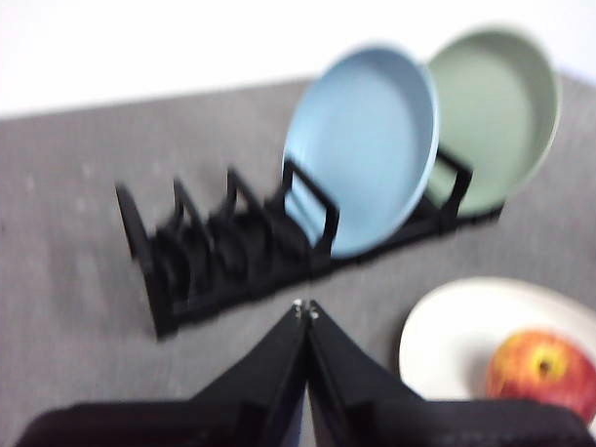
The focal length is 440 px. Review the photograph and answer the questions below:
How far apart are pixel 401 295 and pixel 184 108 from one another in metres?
0.490

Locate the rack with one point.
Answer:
[221,256]

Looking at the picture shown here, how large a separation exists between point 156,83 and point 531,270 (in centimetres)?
63.2

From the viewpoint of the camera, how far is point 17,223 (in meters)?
0.483

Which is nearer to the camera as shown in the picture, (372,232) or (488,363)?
(488,363)

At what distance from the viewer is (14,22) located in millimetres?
617

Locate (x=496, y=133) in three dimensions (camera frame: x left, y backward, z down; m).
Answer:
(-0.220, -0.491, -0.100)

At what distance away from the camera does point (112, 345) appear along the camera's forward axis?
14.45 inches

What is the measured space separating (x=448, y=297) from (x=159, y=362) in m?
0.254

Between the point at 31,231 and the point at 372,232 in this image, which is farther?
the point at 31,231

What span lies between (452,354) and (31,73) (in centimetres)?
68.3

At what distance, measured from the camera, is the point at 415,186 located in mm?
373

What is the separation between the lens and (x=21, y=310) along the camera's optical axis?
0.390m

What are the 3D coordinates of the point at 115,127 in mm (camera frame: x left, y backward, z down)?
(270, -667, -143)

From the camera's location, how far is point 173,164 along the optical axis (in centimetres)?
59.8

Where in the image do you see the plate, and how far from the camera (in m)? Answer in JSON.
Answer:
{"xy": [455, 333], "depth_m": 0.383}

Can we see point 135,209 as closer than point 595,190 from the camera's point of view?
Yes

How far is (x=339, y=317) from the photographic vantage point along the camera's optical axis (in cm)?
40.4

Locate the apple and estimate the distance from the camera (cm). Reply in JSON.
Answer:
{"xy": [544, 375], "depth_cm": 29.1}

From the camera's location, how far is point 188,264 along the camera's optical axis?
40.9cm
